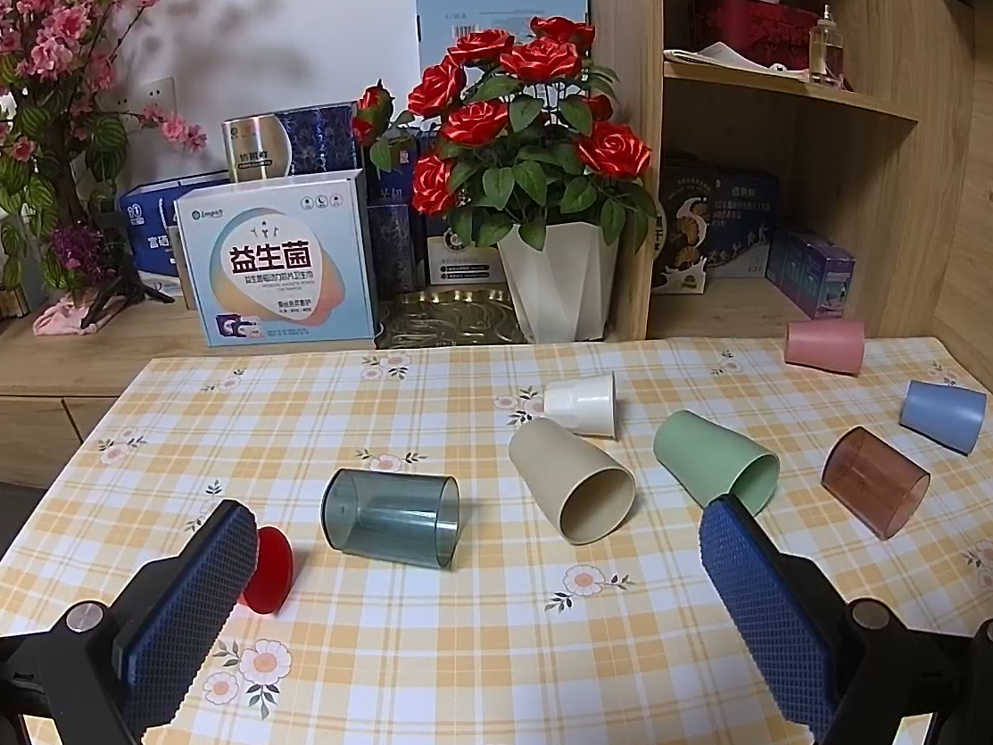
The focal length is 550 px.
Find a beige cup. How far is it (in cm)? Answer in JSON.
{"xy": [556, 460], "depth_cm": 41.8}
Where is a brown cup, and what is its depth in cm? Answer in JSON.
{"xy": [878, 484], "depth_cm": 36.5}
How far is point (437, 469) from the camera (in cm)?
50.3
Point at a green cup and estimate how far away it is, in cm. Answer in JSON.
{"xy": [714, 460], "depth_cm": 40.7}
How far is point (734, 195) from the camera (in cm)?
87.7
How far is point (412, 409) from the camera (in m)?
0.589
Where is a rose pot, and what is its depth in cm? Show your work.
Pixel: (560, 287)
Opposite edges: (509, 289), (612, 278)
Span in pixels = √((612 − 509)² + (289 − 278)²) = 104 px
Physical span ≈ 13.4 cm
Depth = focal length × physical span / span in pixels = 550 × 13.4 / 104 = 70.9 cm
